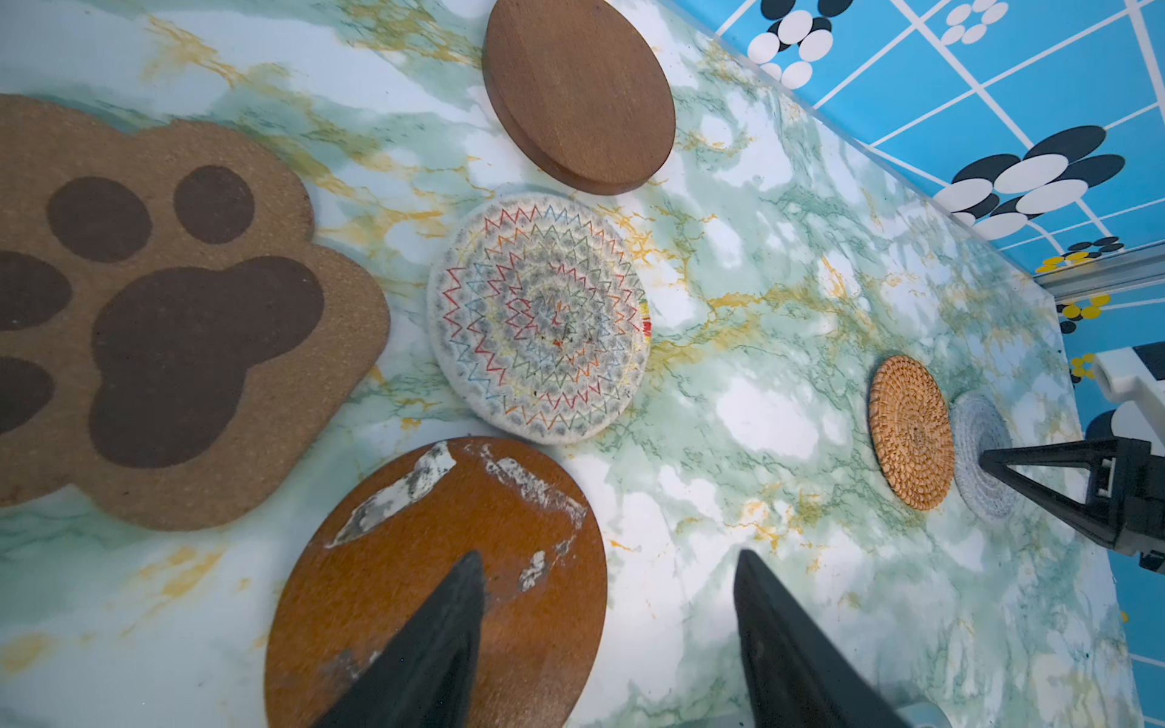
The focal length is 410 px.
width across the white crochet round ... 0.103 m.
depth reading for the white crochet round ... 0.179 m.
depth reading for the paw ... 0.121 m.
